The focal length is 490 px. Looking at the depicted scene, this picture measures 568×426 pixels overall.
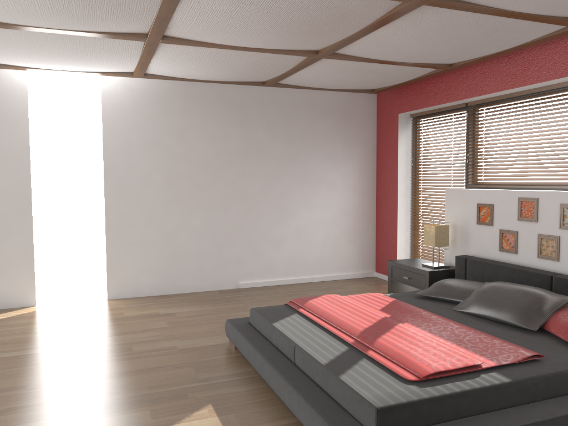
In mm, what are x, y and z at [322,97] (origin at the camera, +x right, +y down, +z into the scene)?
(484, -1453, 6180)

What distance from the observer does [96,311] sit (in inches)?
194

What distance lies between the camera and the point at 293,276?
20.3 feet

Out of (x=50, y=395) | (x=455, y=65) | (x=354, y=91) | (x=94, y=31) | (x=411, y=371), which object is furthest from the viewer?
(x=354, y=91)

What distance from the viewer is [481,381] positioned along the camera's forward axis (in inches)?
94.8

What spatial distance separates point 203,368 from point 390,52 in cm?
286

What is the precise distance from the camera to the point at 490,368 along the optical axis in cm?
259

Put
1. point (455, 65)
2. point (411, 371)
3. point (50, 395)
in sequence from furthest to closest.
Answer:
point (455, 65), point (50, 395), point (411, 371)

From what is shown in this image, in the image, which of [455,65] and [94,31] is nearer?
[94,31]

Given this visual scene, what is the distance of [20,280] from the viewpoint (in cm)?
507

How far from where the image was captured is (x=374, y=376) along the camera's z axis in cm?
248

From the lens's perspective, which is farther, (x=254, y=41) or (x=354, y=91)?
(x=354, y=91)

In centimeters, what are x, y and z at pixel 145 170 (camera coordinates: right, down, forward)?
(-154, -47, 546)

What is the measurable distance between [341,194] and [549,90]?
274 centimetres

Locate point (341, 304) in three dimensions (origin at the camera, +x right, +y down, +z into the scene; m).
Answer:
(0.44, 0.69, 3.71)

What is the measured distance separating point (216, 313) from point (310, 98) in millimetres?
2910

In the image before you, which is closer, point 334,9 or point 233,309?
point 334,9

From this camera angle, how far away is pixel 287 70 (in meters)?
4.80

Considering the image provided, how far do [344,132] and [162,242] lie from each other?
2660 millimetres

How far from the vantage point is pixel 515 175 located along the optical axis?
461cm

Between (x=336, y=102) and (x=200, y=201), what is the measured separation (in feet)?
7.05

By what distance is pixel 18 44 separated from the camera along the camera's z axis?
3.74m

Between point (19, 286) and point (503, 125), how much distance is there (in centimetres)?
511
